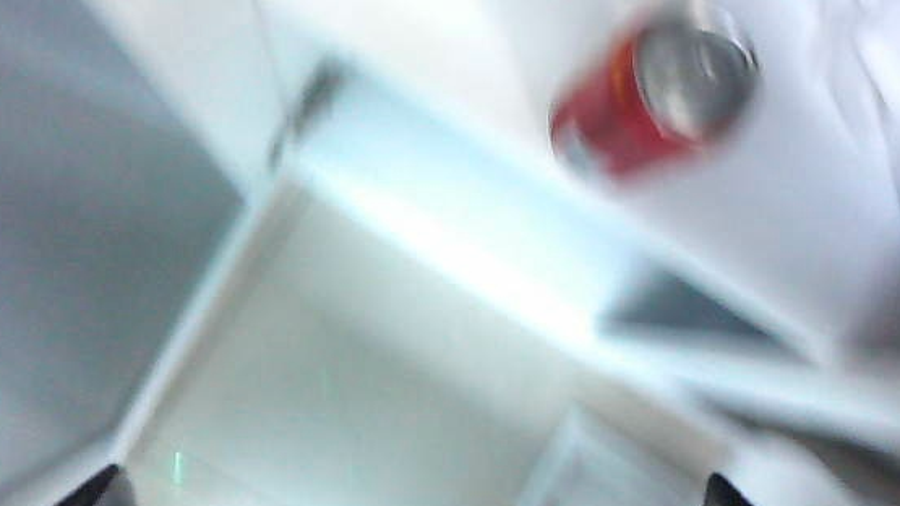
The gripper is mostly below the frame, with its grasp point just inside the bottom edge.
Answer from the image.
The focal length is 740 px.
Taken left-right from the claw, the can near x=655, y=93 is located 7.7 centimeters right.
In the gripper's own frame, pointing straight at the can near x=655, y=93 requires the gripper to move down.
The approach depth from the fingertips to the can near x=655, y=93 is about 21.9 centimeters.
